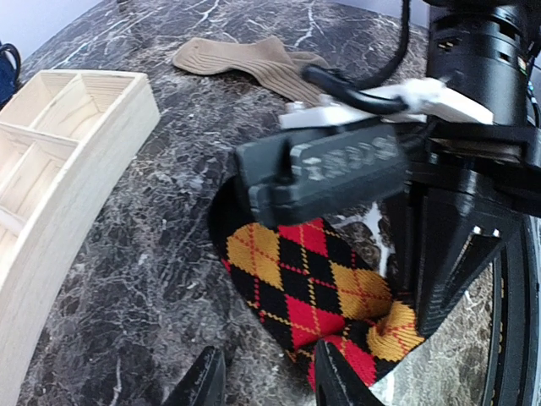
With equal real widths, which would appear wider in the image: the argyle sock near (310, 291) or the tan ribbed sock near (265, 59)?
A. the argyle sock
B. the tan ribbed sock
A
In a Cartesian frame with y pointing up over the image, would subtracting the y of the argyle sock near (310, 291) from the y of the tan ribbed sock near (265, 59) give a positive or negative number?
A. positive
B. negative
A
